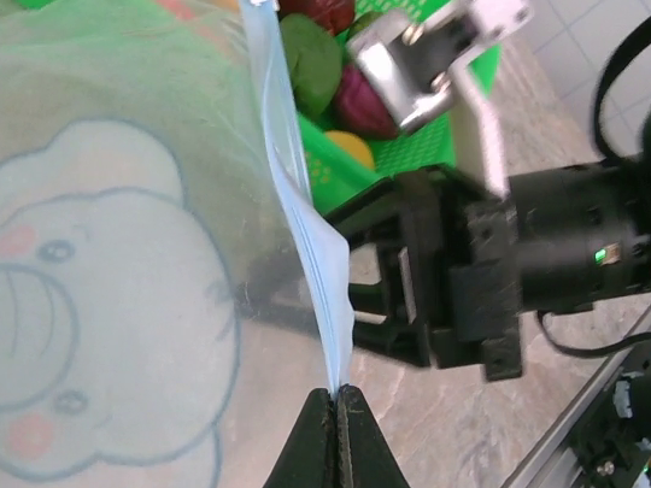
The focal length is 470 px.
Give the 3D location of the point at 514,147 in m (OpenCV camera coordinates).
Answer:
(0.209, -0.107, 0.522)

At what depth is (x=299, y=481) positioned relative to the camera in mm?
61

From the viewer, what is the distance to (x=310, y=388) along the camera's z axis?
0.29m

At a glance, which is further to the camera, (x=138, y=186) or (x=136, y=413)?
(x=138, y=186)

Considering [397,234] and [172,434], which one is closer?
[397,234]

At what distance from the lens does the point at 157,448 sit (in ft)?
0.80

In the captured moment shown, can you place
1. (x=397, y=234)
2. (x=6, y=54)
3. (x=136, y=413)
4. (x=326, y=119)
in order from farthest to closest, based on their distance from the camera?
(x=326, y=119)
(x=6, y=54)
(x=136, y=413)
(x=397, y=234)

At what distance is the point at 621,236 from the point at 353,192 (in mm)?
142

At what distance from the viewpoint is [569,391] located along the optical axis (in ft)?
1.37

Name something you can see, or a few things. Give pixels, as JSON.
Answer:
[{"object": "zipper", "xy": [294, 188]}]

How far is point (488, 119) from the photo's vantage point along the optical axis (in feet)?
0.52

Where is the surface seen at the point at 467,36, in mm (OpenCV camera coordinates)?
(47, -69, 157)

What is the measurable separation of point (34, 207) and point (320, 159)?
0.511ft

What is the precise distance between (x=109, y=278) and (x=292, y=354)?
11.4 centimetres

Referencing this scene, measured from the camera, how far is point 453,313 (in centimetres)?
15.8

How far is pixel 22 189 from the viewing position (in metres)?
0.25

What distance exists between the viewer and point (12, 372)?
0.740ft

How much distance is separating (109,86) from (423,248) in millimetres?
222
